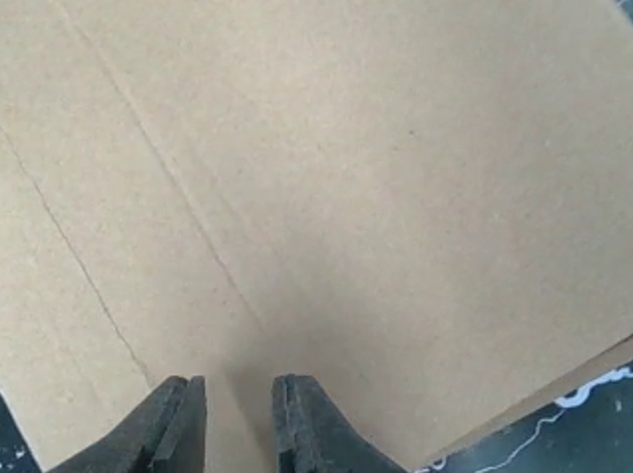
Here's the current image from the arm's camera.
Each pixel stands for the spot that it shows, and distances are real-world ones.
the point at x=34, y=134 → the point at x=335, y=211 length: 7.0 cm.
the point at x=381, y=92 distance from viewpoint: 17.1 cm.
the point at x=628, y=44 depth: 16.8 cm.
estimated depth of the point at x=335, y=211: 16.8 cm.
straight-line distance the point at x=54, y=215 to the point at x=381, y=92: 7.6 cm.
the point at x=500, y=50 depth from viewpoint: 17.1 cm.
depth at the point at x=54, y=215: 17.2 cm.
